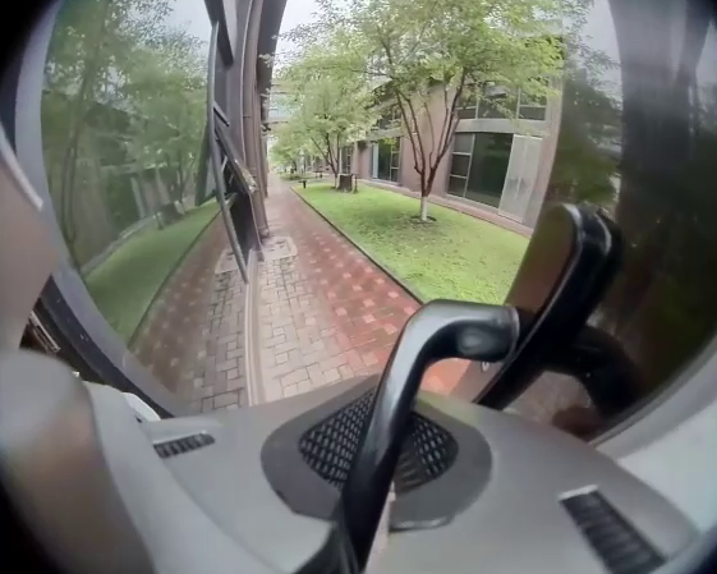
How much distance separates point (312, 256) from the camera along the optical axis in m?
2.750

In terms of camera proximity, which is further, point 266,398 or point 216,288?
point 216,288

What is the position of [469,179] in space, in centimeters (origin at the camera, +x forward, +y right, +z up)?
(560.0, 391.8, 387.7)

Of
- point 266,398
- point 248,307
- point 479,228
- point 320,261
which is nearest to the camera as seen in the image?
point 266,398

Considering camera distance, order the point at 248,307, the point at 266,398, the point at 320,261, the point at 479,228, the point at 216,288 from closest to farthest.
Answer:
the point at 266,398 < the point at 248,307 < the point at 216,288 < the point at 320,261 < the point at 479,228

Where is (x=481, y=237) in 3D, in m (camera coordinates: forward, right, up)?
(3.219, 2.385, 0.977)

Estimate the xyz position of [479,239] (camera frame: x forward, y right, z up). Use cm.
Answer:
(312.5, 228.1, 89.5)

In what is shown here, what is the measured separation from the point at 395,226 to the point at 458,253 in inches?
55.94

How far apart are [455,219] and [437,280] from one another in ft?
9.838

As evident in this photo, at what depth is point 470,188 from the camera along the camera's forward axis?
5701 millimetres

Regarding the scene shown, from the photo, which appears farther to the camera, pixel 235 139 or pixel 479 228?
pixel 479 228

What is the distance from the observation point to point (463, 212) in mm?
4766

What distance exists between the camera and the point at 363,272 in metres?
2.330

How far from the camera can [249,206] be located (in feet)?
7.279

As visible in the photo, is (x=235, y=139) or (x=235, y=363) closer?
(x=235, y=363)

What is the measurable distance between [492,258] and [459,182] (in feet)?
17.293

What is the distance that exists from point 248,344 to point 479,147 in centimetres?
776.8

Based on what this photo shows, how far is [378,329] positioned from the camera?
158.3cm

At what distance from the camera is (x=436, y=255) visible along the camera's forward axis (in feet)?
8.575

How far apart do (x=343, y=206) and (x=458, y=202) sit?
4.301 m

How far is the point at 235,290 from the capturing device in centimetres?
194.3

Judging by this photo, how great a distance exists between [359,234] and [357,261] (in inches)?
37.26

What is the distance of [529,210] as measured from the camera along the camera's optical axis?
4014 mm
